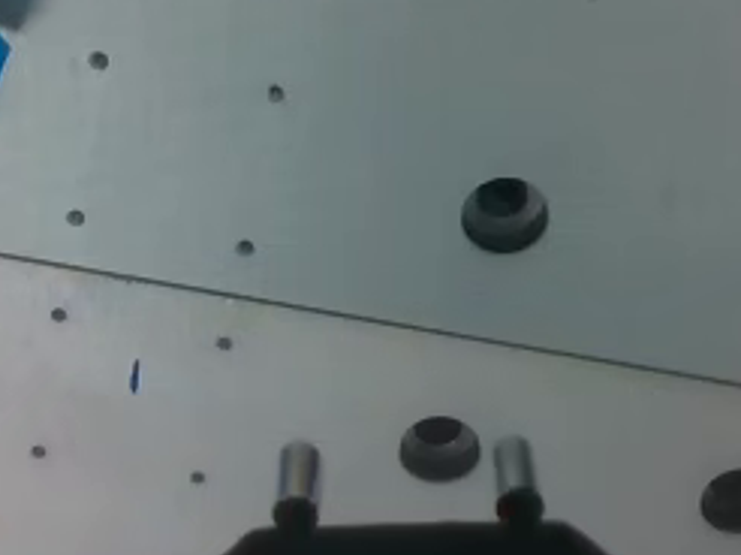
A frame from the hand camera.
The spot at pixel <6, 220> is 0.000 m above the work surface.
